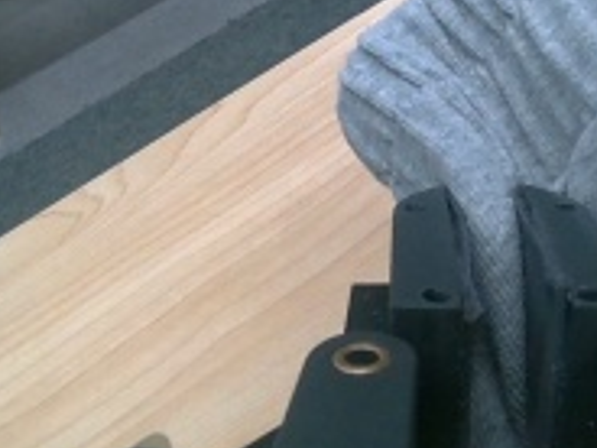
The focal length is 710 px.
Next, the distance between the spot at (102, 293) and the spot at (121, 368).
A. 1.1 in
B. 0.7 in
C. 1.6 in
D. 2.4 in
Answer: C.
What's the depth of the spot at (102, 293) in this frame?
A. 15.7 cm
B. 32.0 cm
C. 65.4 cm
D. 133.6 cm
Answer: B.
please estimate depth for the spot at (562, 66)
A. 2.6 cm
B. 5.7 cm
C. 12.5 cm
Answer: C.
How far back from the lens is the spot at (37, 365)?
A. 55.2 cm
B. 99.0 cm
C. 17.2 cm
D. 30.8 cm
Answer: D.
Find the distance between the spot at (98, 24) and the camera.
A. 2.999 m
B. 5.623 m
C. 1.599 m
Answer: C.
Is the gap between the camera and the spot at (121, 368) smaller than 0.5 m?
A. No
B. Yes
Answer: B.
